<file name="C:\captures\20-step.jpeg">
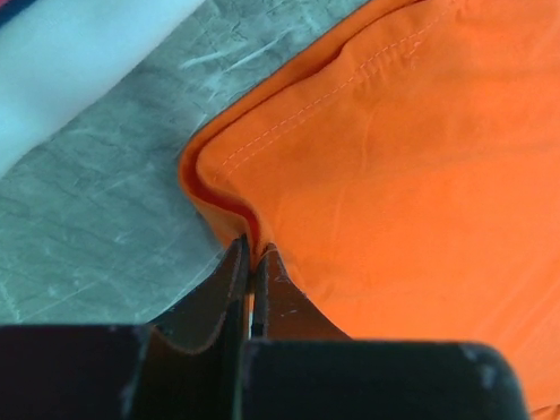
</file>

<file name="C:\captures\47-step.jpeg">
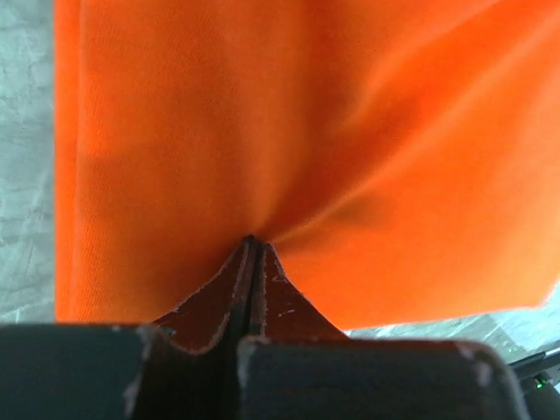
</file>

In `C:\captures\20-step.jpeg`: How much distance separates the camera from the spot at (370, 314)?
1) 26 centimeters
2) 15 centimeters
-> 1) 26 centimeters
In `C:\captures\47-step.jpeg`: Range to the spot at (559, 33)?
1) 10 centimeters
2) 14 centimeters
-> 2) 14 centimeters
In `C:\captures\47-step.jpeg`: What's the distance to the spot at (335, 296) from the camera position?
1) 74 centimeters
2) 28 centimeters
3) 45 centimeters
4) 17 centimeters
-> 4) 17 centimeters
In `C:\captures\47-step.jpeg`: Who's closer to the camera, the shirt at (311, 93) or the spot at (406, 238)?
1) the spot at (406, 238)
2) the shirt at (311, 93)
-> 2) the shirt at (311, 93)
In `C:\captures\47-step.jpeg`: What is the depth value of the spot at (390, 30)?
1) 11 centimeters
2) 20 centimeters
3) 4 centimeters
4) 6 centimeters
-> 1) 11 centimeters
